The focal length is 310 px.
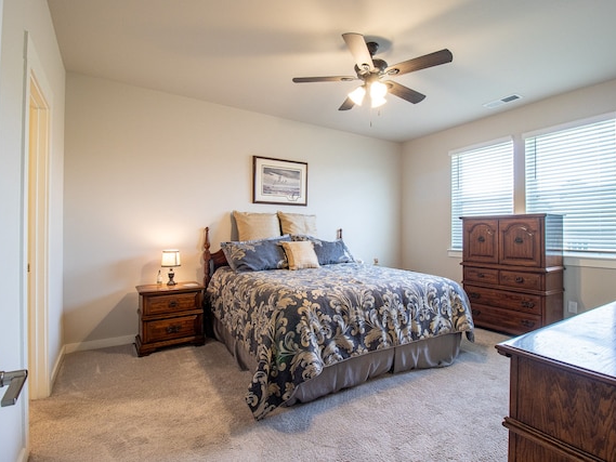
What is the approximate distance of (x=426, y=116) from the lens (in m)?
4.10

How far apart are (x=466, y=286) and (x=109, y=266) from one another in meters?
4.07

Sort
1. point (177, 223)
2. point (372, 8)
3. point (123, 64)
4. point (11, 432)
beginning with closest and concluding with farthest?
point (11, 432), point (372, 8), point (123, 64), point (177, 223)

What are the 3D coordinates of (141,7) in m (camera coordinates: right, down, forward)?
(-1.15, -1.55, 2.21)

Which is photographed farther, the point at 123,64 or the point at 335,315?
the point at 123,64

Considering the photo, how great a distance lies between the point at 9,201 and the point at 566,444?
91.9 inches

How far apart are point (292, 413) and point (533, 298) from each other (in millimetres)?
2790

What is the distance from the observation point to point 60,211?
9.37 feet

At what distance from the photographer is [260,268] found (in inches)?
129

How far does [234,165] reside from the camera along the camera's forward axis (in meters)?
3.92

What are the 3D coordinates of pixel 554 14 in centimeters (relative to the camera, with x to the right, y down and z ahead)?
(173, -152, 215)

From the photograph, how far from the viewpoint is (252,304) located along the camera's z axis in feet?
8.00

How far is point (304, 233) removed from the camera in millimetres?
4116

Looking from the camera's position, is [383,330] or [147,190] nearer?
[383,330]

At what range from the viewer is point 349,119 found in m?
4.27

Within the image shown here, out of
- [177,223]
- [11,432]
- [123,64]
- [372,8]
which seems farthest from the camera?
[177,223]

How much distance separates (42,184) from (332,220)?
329cm

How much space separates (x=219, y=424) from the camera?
1896 mm

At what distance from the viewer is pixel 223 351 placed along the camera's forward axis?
121 inches

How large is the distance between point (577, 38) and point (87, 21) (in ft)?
12.2

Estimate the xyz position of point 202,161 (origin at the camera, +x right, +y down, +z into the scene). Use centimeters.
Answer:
(-123, -81, 373)

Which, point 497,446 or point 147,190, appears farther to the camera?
point 147,190

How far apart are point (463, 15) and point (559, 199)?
2.45 m
